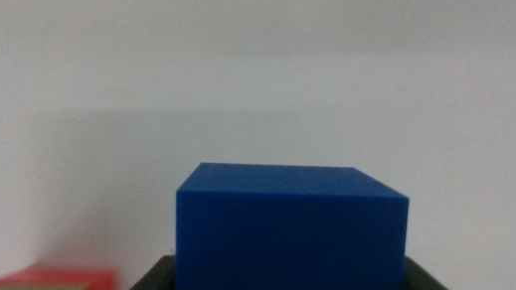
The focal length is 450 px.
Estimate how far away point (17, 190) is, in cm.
26.6
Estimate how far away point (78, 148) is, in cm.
27.1
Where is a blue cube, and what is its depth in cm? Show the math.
Position in the image: (291, 229)
Opposite edges: (176, 257), (404, 263)
Size in pixels = sqrt((404 - 176)**2 + (263 - 257)**2) = 228 px
Real size ~ 5.3 cm
Distance from the camera = focal length * real size / size in pixels = 450 * 5.3 / 228 = 10.5 cm
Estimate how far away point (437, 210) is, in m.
0.287
